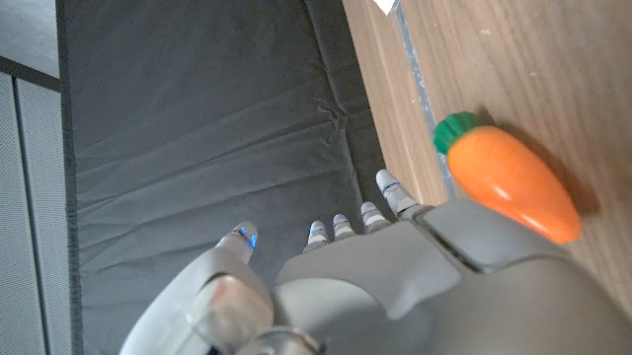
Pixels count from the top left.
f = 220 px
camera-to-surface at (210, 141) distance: 54.8cm.
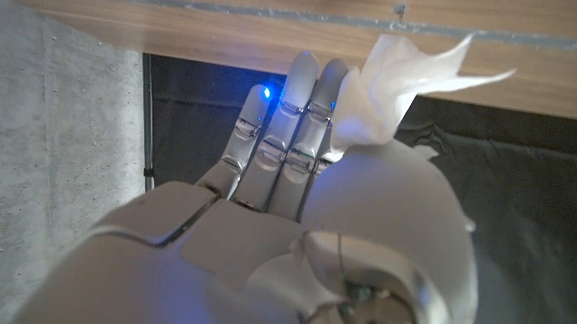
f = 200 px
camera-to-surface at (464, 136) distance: 44.9cm.
